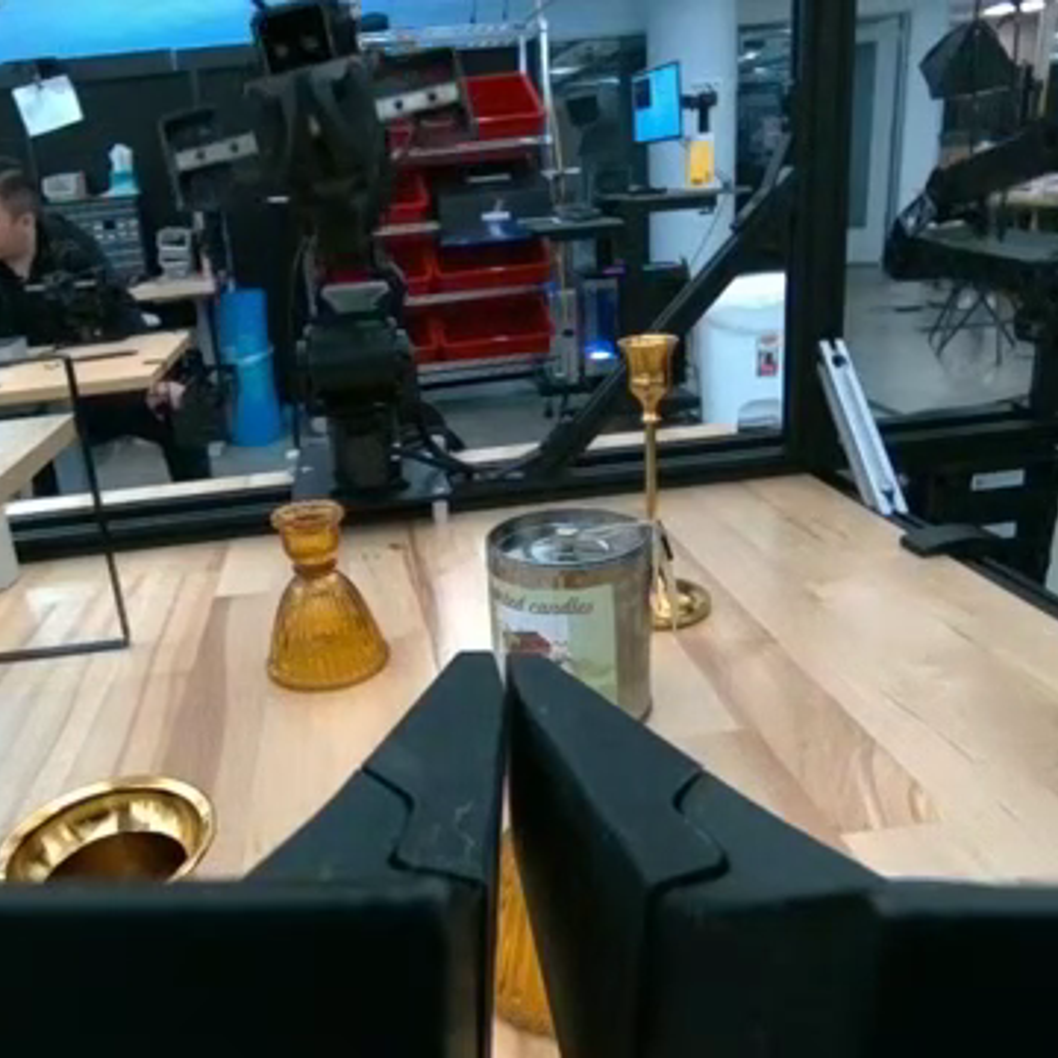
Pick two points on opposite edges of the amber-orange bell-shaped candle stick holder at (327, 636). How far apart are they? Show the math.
Actual span ≈ 10.2 cm
Edges: (327, 501), (327, 689)
Span in pixels = 689 - 501 = 188 px
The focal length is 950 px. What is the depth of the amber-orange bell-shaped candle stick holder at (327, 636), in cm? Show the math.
Distance = focal length * actual span / span in pixels = 950 * 10.2 / 188 = 51.5 cm
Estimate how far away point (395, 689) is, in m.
0.509
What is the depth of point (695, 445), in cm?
82.2
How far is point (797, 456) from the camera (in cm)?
78.0
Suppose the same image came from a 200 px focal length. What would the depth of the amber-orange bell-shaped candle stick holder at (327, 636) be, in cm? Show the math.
Distance = focal length * actual span / span in pixels = 200 * 10.2 / 188 = 10.9 cm
